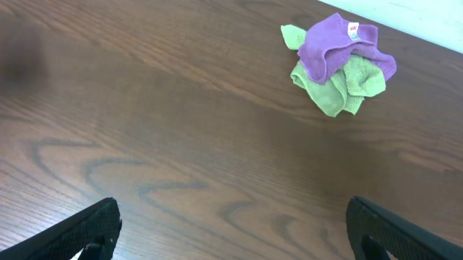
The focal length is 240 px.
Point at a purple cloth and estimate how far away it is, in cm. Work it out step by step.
Position in the image: (328, 47)
Edges: (298, 50), (376, 45)
Size in the image = √((376 − 298)² + (50 − 45)²) = 78 px
True size ≈ 14.9 cm
Depth = focal length × true size / size in the image = 240 × 14.9 / 78 = 45.8 cm
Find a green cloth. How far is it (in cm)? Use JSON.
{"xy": [357, 81], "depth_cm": 47.0}
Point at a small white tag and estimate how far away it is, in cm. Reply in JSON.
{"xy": [352, 26], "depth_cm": 43.9}
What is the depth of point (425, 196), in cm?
44.4
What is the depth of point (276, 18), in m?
0.552
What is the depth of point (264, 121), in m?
0.453
